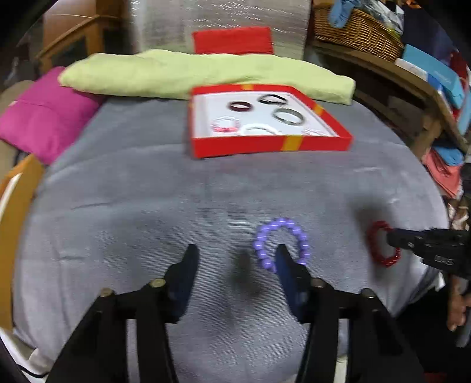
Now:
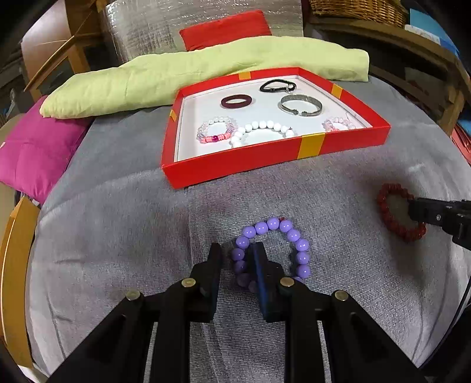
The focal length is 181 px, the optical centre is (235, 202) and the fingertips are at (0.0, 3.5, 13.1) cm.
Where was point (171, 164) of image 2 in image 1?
[198, 138]
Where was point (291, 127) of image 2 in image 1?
[280, 130]
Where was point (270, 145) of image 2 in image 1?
[265, 137]
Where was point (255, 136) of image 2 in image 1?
[254, 132]
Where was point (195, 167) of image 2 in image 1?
[215, 144]
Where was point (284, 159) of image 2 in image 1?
[273, 149]
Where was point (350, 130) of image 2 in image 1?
[321, 136]
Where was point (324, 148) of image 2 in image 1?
[302, 146]
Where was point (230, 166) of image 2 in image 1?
[238, 148]
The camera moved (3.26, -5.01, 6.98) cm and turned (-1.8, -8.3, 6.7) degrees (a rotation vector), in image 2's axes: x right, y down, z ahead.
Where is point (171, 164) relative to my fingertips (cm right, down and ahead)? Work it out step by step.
In image 1: (198, 138)
Lens distortion: small
Without the rotation = (198, 138) rotated by (1.8, 8.3, -6.7) degrees = (217, 136)
Disparity in x = 217 - 171 = 46 px
Pixels from centre = 217 - 235 = -18 px
Depth = (focal length * move right - pixels from centre * move ahead) / disparity = (181 * 3.26 - (-18) * 6.98) / 46 = (590.06 - (-125.64)) / 46 = 715.7 / 46 = 15.6 cm
Right of the camera: about -5.8 cm
Down from the camera: about -3.5 cm
Offset = (right, down, depth) - fingertips = (-5.8, -3.5, 15.6) - (0.0, 3.5, 13.1) = (-5.8, -7.0, 2.5) cm
Would closing now pinch that exact spot? no
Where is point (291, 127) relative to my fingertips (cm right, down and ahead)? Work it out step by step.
In image 1: (280, 130)
Lens distortion: small
Without the rotation = (280, 130) rotated by (1.8, 8.3, -6.7) degrees = (300, 113)
Disparity in y = 113 - 127 = -14 px
Pixels from centre = 113 - 202 = -89 px
Depth = (focal length * move down - pixels from centre * move ahead) / disparity = (181 * (-5.01) - (-89) * 6.98) / (-14) = (-906.81 - (-621.22)) / (-14) = -285.59 / (-14) = 20.4 cm
Right of the camera: about 7.0 cm
Down from the camera: about -9.4 cm
Offset = (right, down, depth) - fingertips = (7.0, -9.4, 20.4) - (0.0, 3.5, 13.1) = (7.0, -12.9, 7.3) cm
Would closing now pinch that exact spot? no
